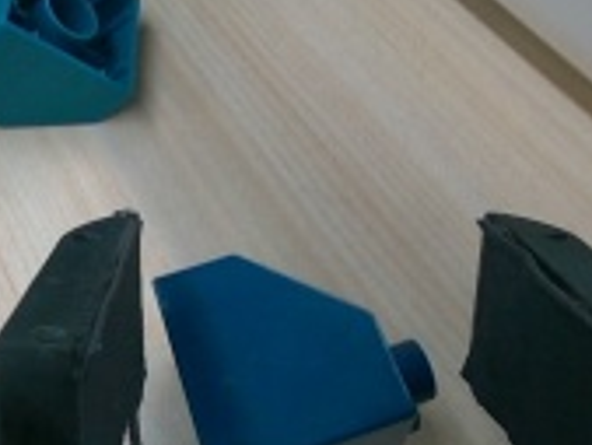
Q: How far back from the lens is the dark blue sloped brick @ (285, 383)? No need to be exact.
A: Approx. 0.10 meters
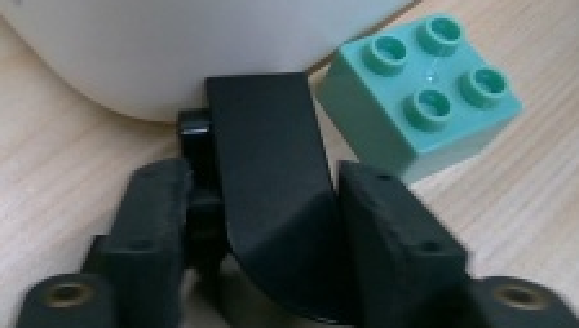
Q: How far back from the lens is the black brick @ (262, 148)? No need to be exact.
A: Approx. 0.09 meters
